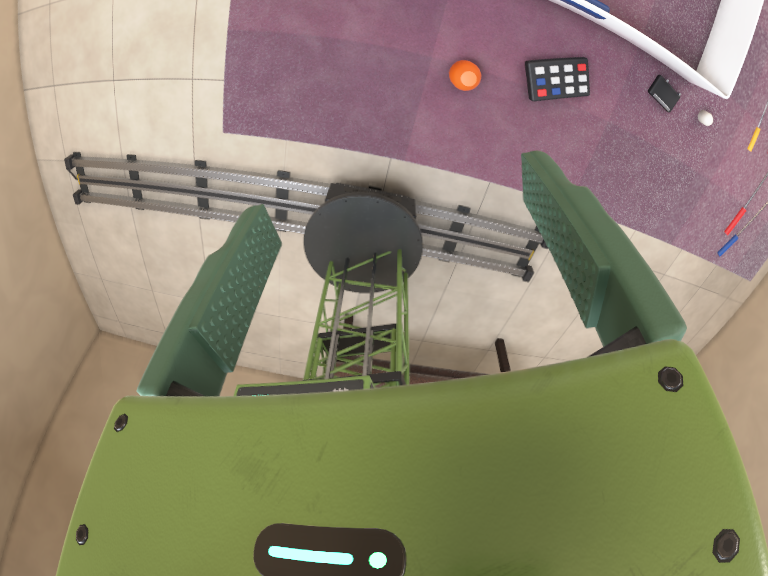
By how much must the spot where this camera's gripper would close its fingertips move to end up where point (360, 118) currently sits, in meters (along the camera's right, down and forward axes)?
(-0.048, -0.289, 0.503)

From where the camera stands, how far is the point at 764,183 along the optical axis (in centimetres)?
60.9

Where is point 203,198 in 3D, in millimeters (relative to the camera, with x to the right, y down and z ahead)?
(-881, -437, 1596)

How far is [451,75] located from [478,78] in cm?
4.8

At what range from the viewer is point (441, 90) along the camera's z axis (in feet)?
1.971

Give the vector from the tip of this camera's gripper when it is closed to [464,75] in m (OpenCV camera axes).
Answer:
(0.133, -0.324, 0.394)

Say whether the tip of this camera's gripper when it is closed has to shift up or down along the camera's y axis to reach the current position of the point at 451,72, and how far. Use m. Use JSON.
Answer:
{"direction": "up", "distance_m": 0.344}

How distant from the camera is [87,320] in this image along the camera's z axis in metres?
2.212

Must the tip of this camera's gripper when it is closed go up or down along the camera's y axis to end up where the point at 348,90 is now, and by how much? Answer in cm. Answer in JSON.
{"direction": "up", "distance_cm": 33.1}

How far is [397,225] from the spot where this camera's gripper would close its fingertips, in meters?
1.269

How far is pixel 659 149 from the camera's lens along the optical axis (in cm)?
62.1

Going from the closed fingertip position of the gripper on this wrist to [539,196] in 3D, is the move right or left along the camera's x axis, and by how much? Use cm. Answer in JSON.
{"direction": "right", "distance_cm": 4.9}

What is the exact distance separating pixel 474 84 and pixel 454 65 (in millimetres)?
53

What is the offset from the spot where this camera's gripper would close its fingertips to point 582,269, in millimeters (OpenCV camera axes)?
(48, 31, -57)

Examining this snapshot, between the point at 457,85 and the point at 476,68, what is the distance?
47 mm

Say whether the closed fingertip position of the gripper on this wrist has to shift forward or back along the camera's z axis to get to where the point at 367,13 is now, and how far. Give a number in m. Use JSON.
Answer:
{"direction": "forward", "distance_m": 0.365}

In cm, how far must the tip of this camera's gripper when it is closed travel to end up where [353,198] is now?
121.9

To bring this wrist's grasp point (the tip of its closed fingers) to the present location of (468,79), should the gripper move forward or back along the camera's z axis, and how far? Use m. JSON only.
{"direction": "forward", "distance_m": 0.397}

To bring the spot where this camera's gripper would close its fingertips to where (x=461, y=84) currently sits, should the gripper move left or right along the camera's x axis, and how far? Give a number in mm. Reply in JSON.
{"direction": "right", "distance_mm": 130}

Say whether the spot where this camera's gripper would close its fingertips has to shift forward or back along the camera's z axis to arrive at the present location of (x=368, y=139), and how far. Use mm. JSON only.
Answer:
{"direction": "forward", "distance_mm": 533}
